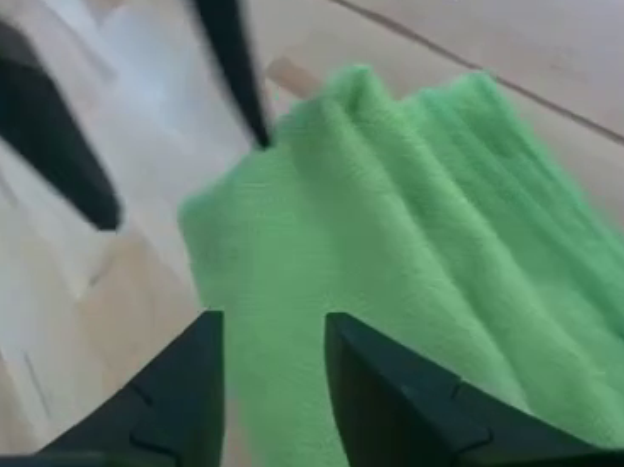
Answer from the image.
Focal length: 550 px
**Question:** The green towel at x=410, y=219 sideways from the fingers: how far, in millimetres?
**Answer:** 47 mm to the right

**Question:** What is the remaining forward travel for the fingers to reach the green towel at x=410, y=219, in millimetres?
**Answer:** Approx. 77 mm

